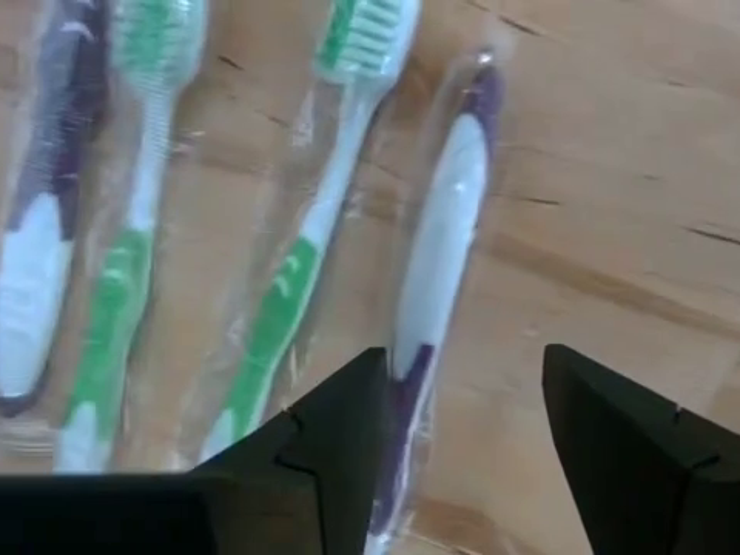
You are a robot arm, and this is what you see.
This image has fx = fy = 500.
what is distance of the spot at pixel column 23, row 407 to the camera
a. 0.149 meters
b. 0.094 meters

a

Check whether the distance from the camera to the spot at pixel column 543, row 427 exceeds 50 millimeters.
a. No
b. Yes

b

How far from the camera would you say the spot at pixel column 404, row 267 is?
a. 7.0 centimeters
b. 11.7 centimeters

b

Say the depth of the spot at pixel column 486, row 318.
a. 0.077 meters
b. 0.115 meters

b

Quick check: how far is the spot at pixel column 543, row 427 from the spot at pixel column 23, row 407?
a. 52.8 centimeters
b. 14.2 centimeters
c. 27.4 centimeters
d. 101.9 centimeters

b

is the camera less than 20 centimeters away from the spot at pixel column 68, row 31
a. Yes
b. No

a

